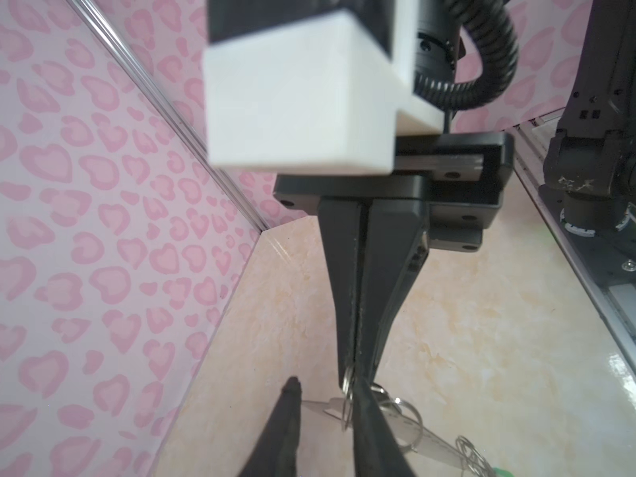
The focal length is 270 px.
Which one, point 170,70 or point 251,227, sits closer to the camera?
point 170,70

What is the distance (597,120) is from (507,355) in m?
0.27

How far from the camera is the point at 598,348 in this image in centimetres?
29.4

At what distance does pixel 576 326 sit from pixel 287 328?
0.46 meters

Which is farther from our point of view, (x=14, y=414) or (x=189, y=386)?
(x=189, y=386)

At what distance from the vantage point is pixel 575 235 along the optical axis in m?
0.37

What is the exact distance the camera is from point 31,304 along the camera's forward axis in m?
0.44

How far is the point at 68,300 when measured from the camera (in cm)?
48.2

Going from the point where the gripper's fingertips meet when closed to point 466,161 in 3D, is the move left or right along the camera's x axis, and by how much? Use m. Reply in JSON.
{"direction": "right", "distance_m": 0.056}

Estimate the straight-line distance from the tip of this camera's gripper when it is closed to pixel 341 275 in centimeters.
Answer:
4.3

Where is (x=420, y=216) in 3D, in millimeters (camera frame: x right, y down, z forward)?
(38, -8, 99)

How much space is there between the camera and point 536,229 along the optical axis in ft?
1.39

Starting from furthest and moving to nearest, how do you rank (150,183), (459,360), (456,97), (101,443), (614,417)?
(150,183) → (101,443) → (459,360) → (614,417) → (456,97)

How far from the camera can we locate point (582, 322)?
0.32 metres

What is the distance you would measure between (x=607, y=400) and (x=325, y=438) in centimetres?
32.5

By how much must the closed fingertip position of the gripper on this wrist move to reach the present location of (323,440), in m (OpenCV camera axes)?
(0.007, 0.217, 0.285)

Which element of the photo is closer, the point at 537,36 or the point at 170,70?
the point at 537,36

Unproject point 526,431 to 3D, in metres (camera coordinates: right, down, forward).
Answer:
(0.224, 0.193, 0.280)

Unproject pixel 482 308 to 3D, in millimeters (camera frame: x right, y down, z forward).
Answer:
(242, 96, 386)

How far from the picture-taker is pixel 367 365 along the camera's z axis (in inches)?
4.41

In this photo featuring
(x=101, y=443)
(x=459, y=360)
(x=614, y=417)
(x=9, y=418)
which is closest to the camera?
(x=614, y=417)

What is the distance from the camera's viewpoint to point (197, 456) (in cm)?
46.5

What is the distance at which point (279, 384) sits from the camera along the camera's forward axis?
478 millimetres

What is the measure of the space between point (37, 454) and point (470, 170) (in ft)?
2.16

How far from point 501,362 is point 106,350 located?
0.66 m

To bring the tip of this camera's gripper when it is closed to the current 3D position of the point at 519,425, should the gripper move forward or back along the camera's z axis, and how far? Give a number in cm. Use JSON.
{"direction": "forward", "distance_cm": 19.2}

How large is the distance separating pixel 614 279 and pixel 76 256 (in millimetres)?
838
